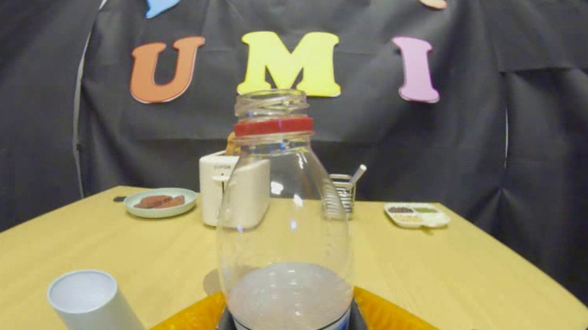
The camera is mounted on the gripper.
Q: depth from camera for the small divided tray at 417,213
(in mm) Roughly is fine. Write numbers in words.
A: six hundred sixteen millimetres
Q: Estimate the real-world distance between the wooden table at 472,266 and the small divided tray at 417,213. (in mm) Roughly is fine. Write numbers in words.
A: two hundred sixty-seven millimetres
Q: Please tell me the depth of point 213,208 as seen from the camera. (in mm) Roughly is fine. Write numbers in words.
A: five hundred twenty-three millimetres
Q: Which is further off, the orange coaster at 401,326 or point 376,186?
A: point 376,186
Q: How far does the camera sit from point 404,260? (in mm) Roughly is fine. Write numbers in words.
A: four hundred three millimetres
Q: How far back from the lens is the wooden table at 472,266? (in mm) Roughly is fine. Write numbers in words.
A: three hundred fifty-seven millimetres
Q: What is the depth value of point 476,280? (in mm) Roughly is fine. Write numbers in words.
A: three hundred sixteen millimetres
